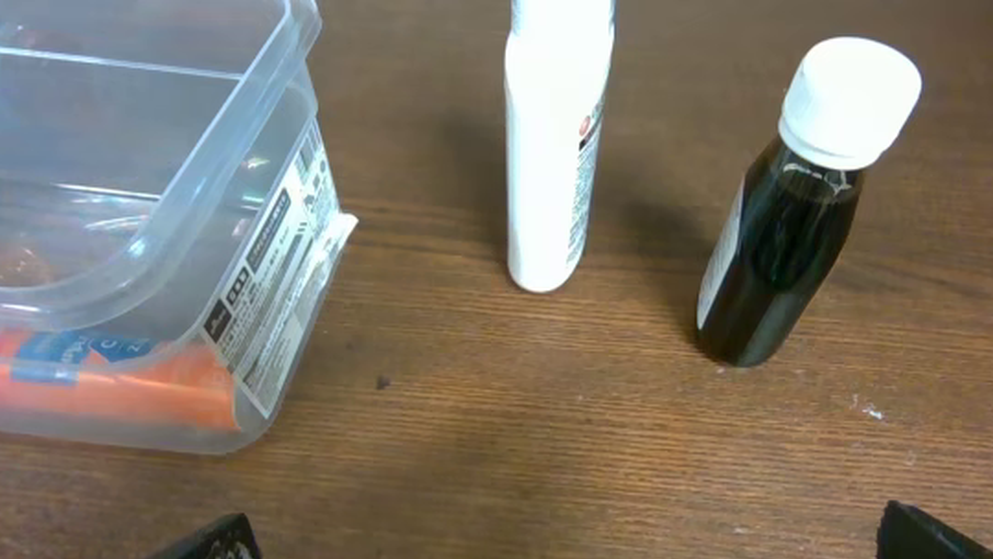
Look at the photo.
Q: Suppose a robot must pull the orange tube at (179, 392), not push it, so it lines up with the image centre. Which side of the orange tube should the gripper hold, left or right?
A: Right.
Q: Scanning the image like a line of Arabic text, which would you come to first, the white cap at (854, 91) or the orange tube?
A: The white cap.
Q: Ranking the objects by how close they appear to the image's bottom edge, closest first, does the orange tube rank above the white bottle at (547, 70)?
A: Yes.
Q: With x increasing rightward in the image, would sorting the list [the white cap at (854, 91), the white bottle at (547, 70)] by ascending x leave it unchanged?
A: No.
